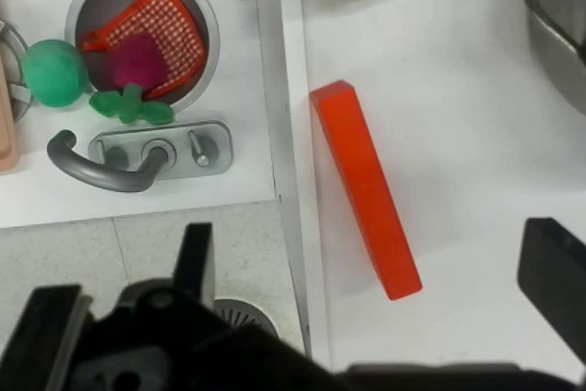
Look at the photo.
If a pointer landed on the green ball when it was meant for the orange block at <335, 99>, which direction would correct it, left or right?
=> right
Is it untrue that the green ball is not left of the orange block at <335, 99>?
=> yes
